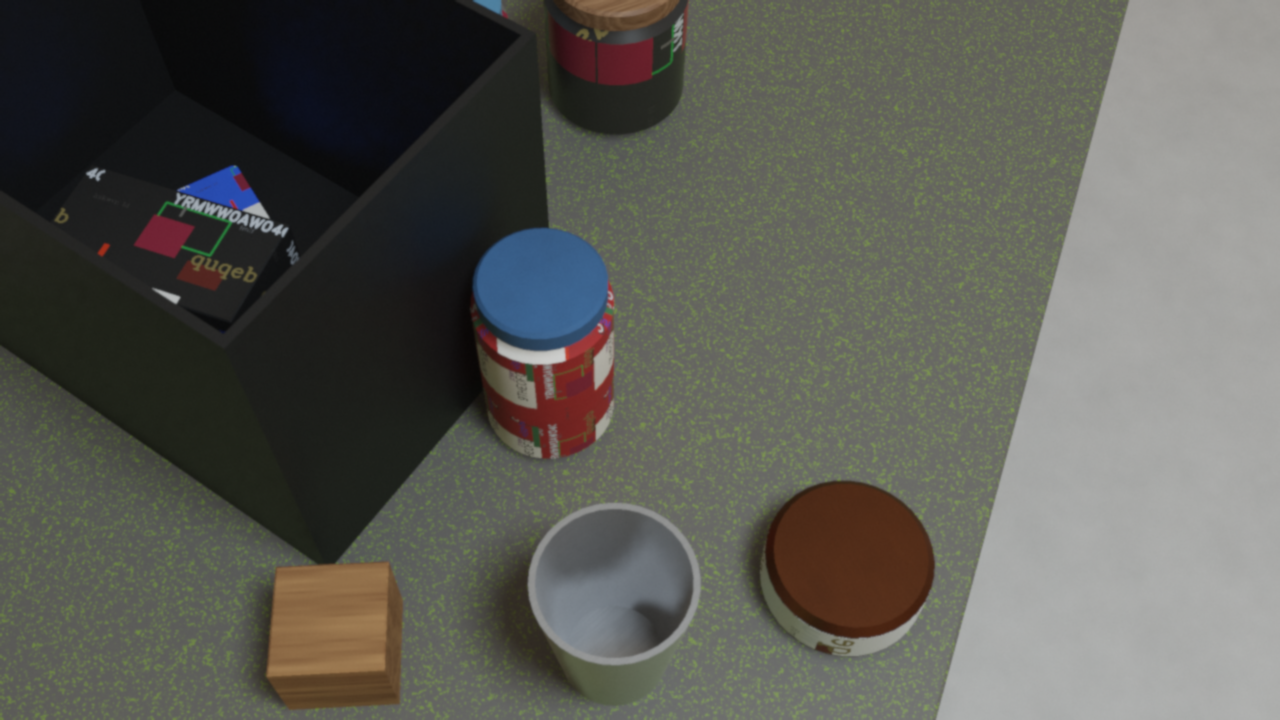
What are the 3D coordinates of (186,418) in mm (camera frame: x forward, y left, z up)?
(635, 212, -27)

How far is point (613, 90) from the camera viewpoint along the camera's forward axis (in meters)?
0.816

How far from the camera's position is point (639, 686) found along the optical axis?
63.6cm

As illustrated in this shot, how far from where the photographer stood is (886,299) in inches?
31.36

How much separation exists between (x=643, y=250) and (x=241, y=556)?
289 millimetres

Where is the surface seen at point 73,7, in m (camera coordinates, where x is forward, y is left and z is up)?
(0.761, 0.318, 0.198)

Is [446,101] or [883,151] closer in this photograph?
[446,101]

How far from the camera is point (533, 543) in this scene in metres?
0.713

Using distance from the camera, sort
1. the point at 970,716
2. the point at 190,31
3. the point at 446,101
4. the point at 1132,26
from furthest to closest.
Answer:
the point at 1132,26, the point at 970,716, the point at 190,31, the point at 446,101

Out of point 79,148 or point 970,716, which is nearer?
point 79,148

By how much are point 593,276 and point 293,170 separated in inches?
10.91

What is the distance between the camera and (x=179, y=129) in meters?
0.850

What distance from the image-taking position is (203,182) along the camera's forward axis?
32.60 inches

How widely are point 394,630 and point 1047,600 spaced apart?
3.014 feet

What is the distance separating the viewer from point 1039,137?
86.3 centimetres

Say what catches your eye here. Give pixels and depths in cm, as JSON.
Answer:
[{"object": "jar", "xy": [545, 341], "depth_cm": 63.5}, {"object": "cup", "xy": [614, 598], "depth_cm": 68.5}]

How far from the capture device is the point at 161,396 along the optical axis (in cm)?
63.2

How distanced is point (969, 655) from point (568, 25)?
84.3cm
